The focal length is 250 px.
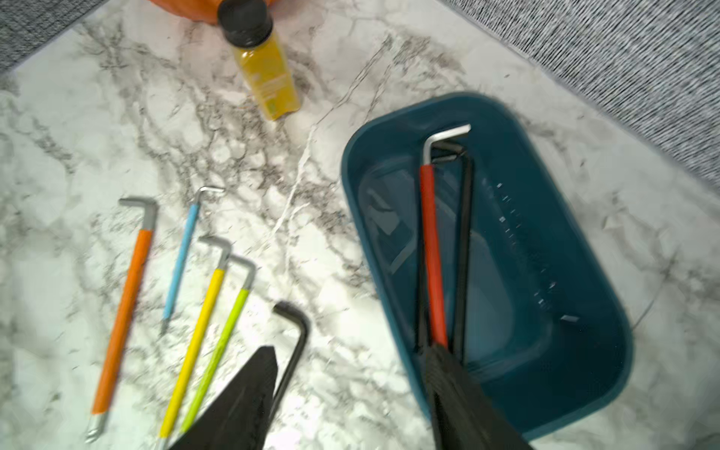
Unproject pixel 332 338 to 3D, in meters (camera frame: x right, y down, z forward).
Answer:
(-0.019, 0.106, 0.244)

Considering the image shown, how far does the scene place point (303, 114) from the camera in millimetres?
305

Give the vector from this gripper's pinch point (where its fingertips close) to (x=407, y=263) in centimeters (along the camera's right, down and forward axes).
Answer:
(5.5, -1.0, 16.3)

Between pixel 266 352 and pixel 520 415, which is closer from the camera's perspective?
pixel 266 352

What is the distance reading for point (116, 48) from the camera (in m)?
0.337

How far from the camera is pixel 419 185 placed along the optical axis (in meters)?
0.276

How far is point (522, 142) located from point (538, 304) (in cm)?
14.4

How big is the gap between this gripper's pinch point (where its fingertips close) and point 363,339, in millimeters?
158

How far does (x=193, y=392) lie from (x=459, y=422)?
0.858 ft

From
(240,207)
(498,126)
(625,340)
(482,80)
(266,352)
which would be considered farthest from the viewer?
(482,80)

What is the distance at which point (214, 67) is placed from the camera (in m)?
0.325

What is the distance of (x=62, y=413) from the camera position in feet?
0.769

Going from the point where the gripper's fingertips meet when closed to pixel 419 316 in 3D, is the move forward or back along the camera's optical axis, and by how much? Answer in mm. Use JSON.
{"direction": "forward", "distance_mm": 147}

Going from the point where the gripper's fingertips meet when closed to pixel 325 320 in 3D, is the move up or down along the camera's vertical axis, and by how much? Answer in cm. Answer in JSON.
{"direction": "down", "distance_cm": 4.0}

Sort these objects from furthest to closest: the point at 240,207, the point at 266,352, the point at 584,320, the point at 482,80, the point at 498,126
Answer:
the point at 482,80 → the point at 240,207 → the point at 498,126 → the point at 584,320 → the point at 266,352

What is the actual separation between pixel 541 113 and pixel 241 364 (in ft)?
1.383

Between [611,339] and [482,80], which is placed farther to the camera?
[482,80]

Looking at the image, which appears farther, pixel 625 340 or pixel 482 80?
pixel 482 80

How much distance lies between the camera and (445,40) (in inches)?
13.08

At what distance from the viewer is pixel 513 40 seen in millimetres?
311

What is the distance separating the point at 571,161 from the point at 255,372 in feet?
1.197

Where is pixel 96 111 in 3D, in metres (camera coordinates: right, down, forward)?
(-0.320, -0.127, 0.314)

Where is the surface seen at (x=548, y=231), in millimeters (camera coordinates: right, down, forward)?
(172, 9, 221)

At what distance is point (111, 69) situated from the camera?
12.93 inches

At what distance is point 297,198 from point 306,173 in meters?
0.028

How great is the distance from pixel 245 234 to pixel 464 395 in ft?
0.819

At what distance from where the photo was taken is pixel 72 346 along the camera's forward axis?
0.815 ft
